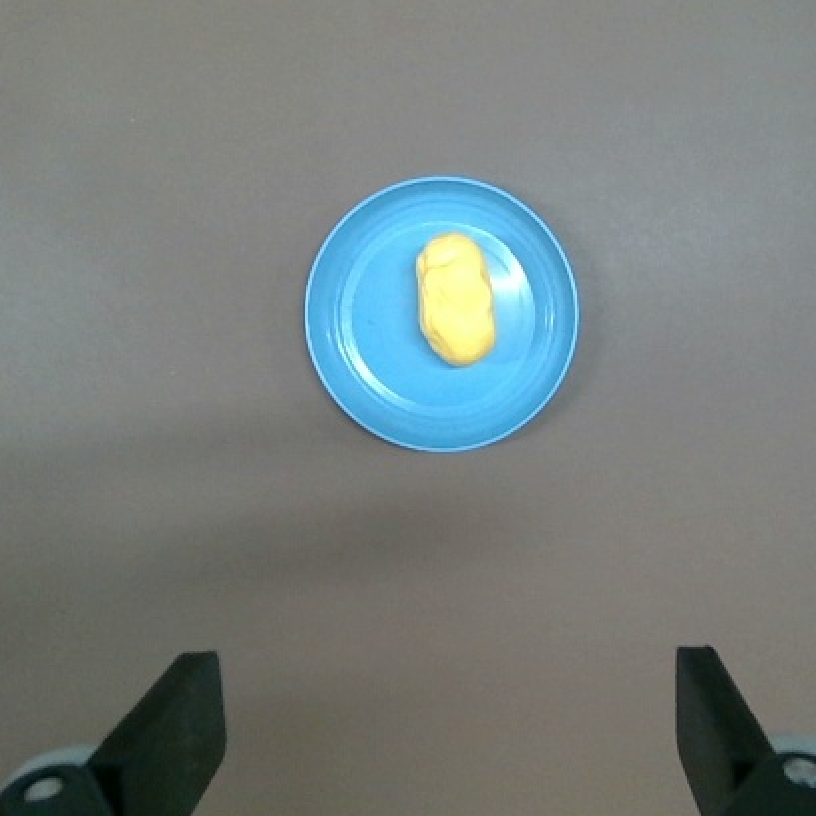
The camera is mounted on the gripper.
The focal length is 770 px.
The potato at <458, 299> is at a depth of 0.517 m.
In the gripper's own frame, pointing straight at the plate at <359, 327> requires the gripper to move up.
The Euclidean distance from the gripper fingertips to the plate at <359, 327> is 0.426 m.
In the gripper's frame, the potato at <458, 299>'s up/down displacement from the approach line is 0.073 m up.
